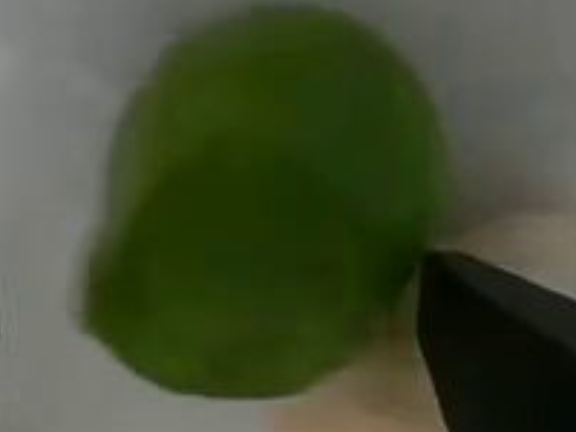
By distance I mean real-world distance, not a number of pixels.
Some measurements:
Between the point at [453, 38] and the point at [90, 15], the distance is five centimetres.
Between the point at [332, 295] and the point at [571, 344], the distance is four centimetres.
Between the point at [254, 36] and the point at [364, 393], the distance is six centimetres.
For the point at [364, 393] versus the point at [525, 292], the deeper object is the point at [364, 393].
